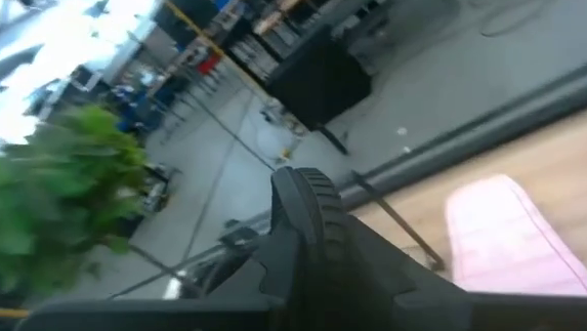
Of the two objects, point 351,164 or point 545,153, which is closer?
point 545,153

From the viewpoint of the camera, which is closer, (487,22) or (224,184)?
(487,22)

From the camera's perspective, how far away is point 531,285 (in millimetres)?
261

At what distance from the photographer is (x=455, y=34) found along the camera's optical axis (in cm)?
224.7

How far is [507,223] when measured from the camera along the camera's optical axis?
31.3 cm

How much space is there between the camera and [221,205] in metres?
3.205

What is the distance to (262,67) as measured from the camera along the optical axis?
3.506 m

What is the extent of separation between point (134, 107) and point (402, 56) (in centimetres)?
376.5

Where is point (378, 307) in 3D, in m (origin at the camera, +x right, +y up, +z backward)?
(0.018, -0.030, -0.070)

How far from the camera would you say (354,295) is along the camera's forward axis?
0.273ft

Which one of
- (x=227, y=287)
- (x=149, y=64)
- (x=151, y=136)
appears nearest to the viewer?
(x=227, y=287)

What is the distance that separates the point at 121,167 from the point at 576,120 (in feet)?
1.746

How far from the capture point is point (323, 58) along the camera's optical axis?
92.94 inches

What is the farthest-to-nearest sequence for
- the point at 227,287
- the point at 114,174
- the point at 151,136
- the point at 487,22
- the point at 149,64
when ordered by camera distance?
the point at 151,136
the point at 149,64
the point at 487,22
the point at 114,174
the point at 227,287

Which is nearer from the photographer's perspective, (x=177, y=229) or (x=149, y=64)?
(x=177, y=229)

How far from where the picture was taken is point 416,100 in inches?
82.52

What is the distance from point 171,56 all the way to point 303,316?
15.885 feet

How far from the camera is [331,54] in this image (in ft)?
7.714

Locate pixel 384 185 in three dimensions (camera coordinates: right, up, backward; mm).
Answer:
(141, -32, -518)

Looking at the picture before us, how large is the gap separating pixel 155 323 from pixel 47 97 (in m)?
5.259

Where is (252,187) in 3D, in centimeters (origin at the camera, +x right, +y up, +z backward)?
(-37.1, -19.5, -299.1)

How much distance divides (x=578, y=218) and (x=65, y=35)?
504.6 centimetres

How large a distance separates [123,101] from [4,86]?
1.293m
